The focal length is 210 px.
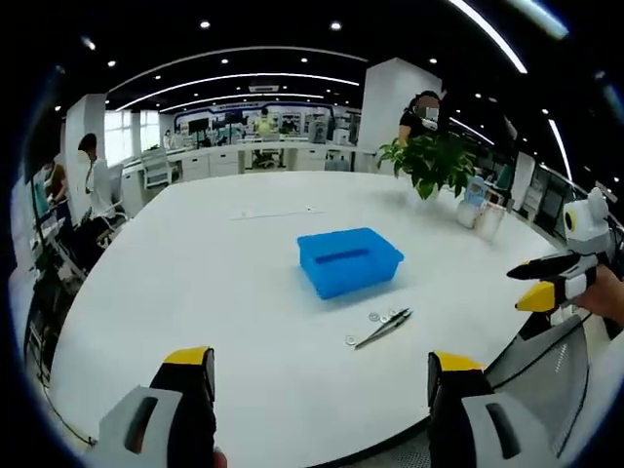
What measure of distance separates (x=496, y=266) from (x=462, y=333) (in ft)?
1.163

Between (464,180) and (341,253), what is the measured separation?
1.891 feet

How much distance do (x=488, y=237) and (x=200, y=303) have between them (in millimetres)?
884

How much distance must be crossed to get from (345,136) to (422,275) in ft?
11.160

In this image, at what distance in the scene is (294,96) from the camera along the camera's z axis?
434.5cm

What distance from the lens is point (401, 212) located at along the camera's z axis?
0.700 m

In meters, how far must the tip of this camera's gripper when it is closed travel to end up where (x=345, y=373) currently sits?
0.145

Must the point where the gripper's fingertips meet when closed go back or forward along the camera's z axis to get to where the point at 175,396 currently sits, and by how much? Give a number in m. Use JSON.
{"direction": "back", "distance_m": 0.069}

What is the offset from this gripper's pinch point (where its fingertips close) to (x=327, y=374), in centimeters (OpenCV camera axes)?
(0.1, 9.3, 10.5)

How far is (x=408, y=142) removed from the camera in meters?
0.660

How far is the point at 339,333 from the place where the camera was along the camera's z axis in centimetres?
27.6

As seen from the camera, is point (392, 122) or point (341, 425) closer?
point (341, 425)

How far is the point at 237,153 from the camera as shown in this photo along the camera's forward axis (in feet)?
7.273

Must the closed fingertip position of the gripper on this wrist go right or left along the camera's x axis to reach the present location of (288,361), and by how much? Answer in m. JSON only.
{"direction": "left", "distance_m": 0.048}

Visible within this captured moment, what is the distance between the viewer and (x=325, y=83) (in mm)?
4070

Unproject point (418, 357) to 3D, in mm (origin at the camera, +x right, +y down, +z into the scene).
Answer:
(136, 150, 242)

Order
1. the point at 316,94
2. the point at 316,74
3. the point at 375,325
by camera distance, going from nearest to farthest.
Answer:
the point at 375,325, the point at 316,74, the point at 316,94

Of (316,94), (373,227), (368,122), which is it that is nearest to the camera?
(373,227)

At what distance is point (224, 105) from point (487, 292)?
20.849ft

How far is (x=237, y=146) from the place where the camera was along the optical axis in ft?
7.389

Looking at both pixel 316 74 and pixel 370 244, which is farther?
pixel 316 74

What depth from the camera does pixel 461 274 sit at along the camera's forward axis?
41.4 centimetres

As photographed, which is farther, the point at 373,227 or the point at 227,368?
the point at 373,227

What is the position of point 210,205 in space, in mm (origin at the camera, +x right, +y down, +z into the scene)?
(-389, -160, 619)

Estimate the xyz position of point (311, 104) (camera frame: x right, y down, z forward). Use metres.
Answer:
(-0.321, -4.010, 4.570)

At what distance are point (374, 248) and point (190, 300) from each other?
37.5cm

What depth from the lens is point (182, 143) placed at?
382.5cm
